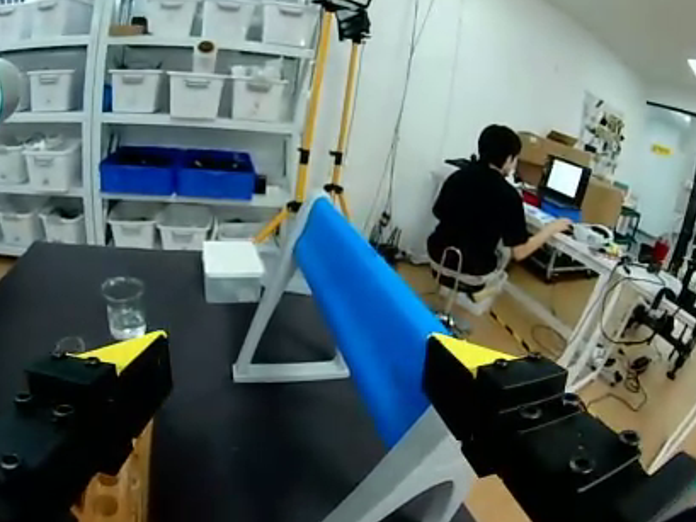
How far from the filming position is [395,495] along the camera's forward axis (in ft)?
0.513

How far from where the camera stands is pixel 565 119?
10.335ft

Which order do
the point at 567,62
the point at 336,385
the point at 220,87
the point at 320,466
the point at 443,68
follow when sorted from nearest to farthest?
1. the point at 320,466
2. the point at 336,385
3. the point at 220,87
4. the point at 443,68
5. the point at 567,62

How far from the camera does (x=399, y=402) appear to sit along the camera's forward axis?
182 mm

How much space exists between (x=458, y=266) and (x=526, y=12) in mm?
2683

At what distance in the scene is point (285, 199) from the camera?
1982 mm

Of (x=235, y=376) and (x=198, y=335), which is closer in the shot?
(x=235, y=376)

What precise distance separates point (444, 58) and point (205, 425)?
2.870 m

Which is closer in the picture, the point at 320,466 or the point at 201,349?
the point at 320,466

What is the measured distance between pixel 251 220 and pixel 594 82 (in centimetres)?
411.6

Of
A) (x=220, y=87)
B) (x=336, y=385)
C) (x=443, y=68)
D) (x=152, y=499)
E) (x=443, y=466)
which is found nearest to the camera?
(x=443, y=466)

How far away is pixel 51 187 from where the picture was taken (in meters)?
1.382

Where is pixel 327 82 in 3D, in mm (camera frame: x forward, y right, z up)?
(2186, -114, 1185)

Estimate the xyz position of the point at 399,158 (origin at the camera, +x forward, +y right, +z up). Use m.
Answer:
(2.670, 0.404, 0.773)

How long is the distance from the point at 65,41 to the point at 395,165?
7.854 feet

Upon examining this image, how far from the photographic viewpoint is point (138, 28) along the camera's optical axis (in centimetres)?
127.2

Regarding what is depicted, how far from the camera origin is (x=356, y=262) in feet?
0.865

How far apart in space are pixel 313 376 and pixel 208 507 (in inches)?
9.55

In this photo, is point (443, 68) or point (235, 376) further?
point (443, 68)

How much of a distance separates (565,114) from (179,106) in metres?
3.681

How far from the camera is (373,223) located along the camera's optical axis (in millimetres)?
2832

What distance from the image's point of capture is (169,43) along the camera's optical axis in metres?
1.358

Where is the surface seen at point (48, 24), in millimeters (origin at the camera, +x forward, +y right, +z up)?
(1051, -1527, 1183)
